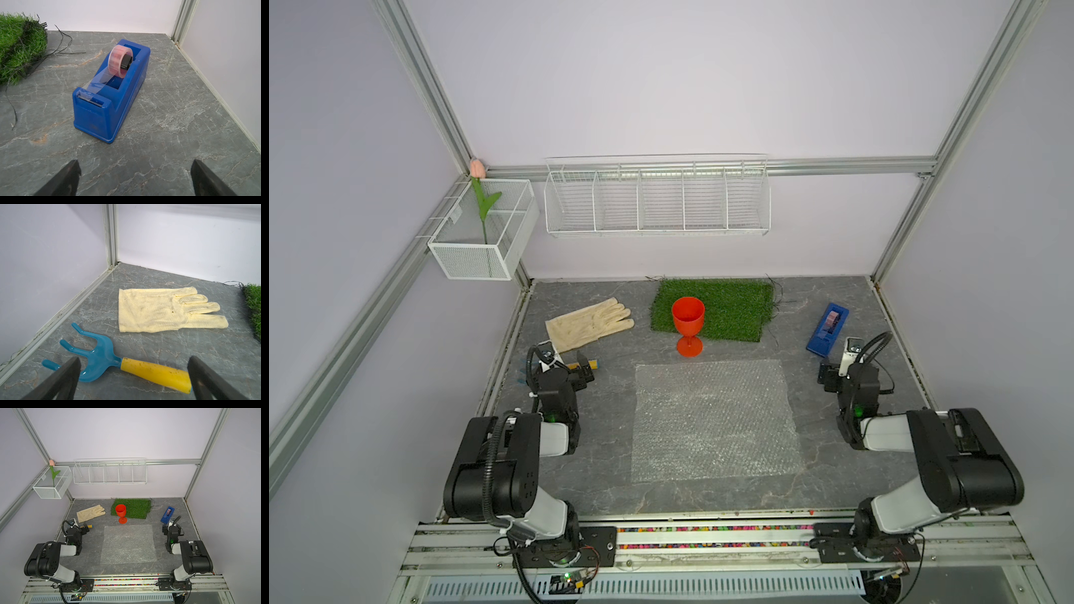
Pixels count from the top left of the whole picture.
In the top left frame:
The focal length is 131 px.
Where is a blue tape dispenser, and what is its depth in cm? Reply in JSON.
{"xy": [110, 90], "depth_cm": 17.4}
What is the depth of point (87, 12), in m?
0.35
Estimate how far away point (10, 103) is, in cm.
20.3
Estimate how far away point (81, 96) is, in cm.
14.6
